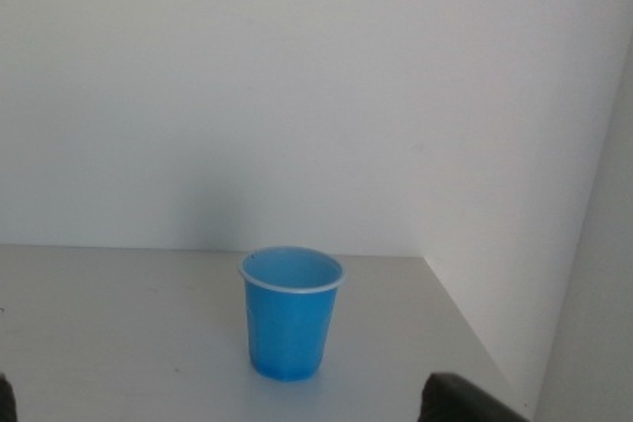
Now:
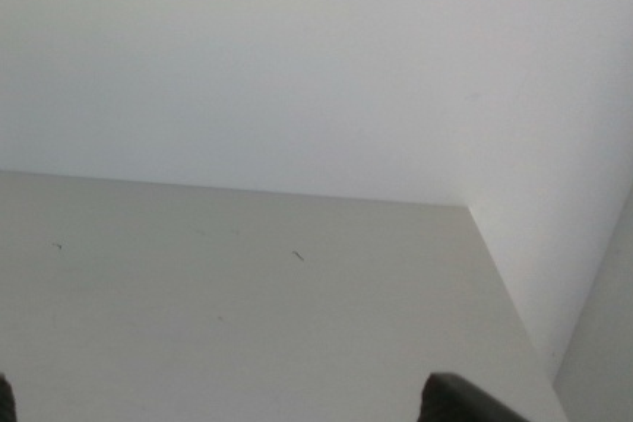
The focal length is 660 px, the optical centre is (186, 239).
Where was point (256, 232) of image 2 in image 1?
[212, 287]
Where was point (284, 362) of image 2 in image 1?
[246, 412]
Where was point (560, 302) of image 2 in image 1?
[525, 353]
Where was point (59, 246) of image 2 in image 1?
[3, 308]
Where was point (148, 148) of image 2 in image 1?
[98, 209]
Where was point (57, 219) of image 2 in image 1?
[2, 282]
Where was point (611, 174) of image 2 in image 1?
[560, 217]
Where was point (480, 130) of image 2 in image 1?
[428, 178]
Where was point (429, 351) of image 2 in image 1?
[398, 394]
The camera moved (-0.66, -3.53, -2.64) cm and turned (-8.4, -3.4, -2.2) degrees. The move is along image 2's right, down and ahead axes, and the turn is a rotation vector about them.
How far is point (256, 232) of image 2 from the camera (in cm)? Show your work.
Same point in image 1: (212, 287)
Lens distortion: small
With the camera's turn undone = (212, 287) rotated by (8.4, 3.4, 2.2) degrees = (251, 192)
Shift in y = 192 - 232 = -40 px
Pixels from centre = 192 - 239 = -47 px
Depth = (focal length · move down - pixels from centre · move ahead) / shift = (660 · (-3.53) - (-47) · (-2.64)) / (-40) = (-2329.8 - 124.08) / (-40) = -2453.88 / (-40) = 61.3 cm
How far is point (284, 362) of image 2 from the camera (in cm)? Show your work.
Same point in image 1: (246, 412)
Lens distortion: small
With the camera's turn undone = (246, 412) rotated by (8.4, 3.4, 2.2) degrees = (279, 315)
Shift in y = 315 - 362 = -47 px
Pixels from centre = 315 - 239 = 76 px
Depth = (focal length · move down - pixels from centre · move ahead) / shift = (660 · (-3.53) - 76 · (-2.64)) / (-47) = (-2329.8 - (-200.64)) / (-47) = -2129.16 / (-47) = 45.3 cm
